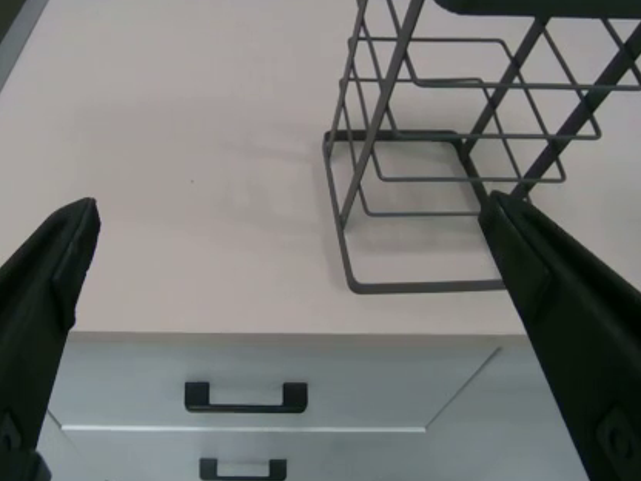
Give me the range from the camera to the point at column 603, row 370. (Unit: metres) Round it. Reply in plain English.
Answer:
Around 0.09 m.
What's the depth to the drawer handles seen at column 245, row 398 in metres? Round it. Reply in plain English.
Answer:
It's roughly 0.44 m from the lens.
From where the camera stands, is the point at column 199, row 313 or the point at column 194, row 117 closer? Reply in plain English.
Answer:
I'd say the point at column 199, row 313.
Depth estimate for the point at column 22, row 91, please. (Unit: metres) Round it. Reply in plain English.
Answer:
Somewhere near 0.45 m.
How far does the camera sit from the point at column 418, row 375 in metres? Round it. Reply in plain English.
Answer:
It's roughly 0.43 m from the lens.
